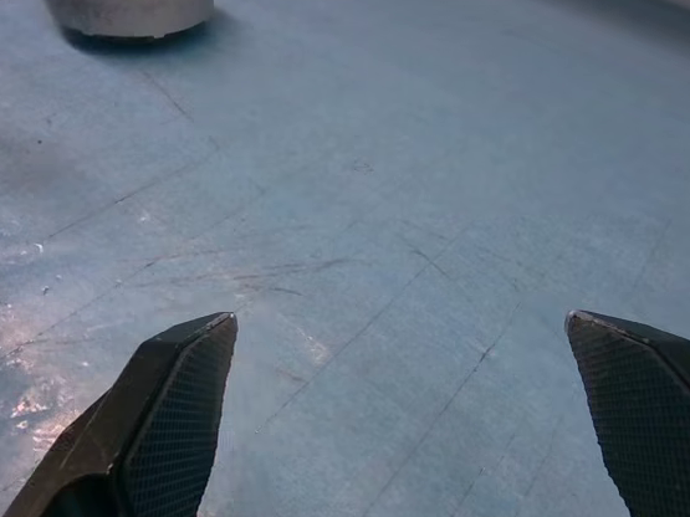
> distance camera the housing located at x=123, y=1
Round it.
27 centimeters
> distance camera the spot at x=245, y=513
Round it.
12 centimeters
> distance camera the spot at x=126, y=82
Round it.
26 centimeters
